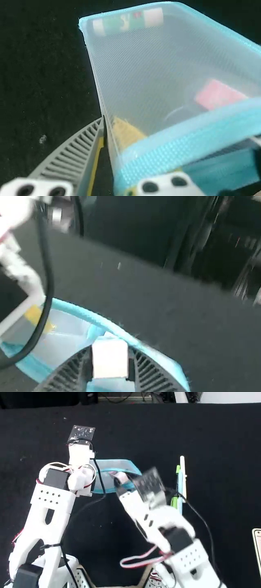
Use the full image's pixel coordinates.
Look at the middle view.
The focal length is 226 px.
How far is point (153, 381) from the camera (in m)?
0.098
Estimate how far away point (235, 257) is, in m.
1.541
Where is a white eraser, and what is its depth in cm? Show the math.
Pixel: (110, 364)
Opposite edges: (92, 359), (128, 357)
Size in pixels = sqrt((128 - 92)**2 + (359 - 357)**2) = 36 px
Physical size ~ 1.9 cm
Depth = focal length * physical size / size in pixels = 226 * 1.9 / 36 = 11.9 cm
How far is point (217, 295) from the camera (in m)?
0.429
